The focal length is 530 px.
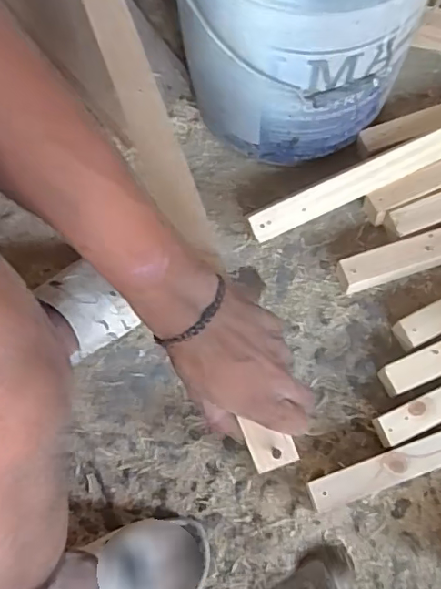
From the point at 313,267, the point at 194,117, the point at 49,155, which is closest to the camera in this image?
the point at 49,155

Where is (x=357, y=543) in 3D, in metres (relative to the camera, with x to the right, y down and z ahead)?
(0.155, 0.283, 0.563)

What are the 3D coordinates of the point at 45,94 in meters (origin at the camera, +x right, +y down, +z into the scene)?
(-0.083, -0.095, 0.276)

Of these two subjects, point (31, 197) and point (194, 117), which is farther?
point (194, 117)

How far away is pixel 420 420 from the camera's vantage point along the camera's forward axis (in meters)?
0.570

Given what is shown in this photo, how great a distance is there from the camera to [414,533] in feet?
1.837

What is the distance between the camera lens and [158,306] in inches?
13.33

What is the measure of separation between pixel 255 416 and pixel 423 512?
32.3 centimetres

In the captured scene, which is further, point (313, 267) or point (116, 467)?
point (313, 267)

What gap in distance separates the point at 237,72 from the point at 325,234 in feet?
0.733

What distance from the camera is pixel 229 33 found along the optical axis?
1.802 feet

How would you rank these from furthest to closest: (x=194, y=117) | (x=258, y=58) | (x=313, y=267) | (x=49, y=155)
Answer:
(x=194, y=117), (x=313, y=267), (x=258, y=58), (x=49, y=155)

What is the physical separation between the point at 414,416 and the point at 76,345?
0.393 metres

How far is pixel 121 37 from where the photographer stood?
491 millimetres

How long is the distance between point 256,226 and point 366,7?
0.862 feet

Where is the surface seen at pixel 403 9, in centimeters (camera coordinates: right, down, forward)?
(17.5, -26.7, 52.0)

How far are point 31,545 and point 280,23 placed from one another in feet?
1.578

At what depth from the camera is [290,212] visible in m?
0.669

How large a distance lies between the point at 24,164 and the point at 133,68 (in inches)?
9.41

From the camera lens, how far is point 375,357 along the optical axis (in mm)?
637

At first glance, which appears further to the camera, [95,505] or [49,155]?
[95,505]

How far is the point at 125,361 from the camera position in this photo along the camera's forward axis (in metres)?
0.655

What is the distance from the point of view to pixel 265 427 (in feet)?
1.282
